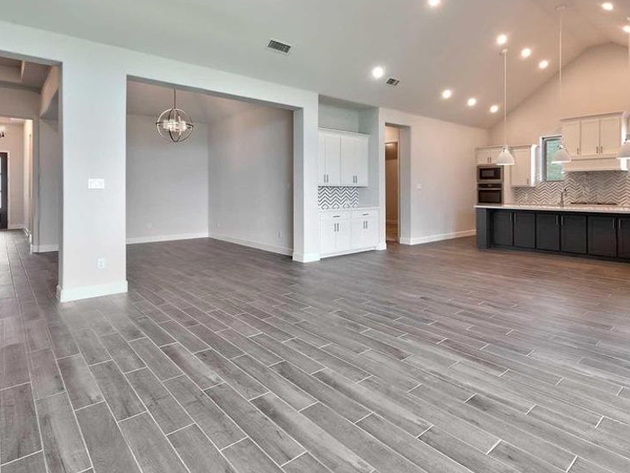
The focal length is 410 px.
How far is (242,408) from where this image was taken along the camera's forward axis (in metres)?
2.20

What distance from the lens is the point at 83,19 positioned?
14.4 feet

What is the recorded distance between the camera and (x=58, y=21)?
14.2ft

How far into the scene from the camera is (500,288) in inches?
190

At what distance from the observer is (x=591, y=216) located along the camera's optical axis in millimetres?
6739

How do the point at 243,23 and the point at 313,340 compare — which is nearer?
the point at 313,340

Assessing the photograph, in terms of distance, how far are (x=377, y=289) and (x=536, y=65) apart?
7138 mm

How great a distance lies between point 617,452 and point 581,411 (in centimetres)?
36

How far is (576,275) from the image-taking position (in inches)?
216

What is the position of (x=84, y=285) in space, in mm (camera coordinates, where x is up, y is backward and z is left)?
(-550, -4751, 2582)

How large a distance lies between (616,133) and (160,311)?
9.14 meters

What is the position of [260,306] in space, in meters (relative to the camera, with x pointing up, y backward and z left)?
(-0.72, -4.22, 0.55)

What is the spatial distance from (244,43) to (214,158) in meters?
5.26

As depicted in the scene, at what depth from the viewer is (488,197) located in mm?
10596

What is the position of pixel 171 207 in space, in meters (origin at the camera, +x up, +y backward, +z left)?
(0.71, -10.18, 3.48)

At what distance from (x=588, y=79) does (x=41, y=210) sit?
11989mm

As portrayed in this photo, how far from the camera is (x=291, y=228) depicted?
25.7ft

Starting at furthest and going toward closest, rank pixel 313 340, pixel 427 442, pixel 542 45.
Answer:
pixel 542 45 > pixel 313 340 > pixel 427 442

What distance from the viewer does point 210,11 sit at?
4.73m

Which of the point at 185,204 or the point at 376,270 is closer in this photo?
the point at 376,270

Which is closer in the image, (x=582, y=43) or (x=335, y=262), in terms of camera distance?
(x=335, y=262)

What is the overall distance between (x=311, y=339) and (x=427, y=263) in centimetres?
393

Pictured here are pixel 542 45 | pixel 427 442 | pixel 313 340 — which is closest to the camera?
pixel 427 442
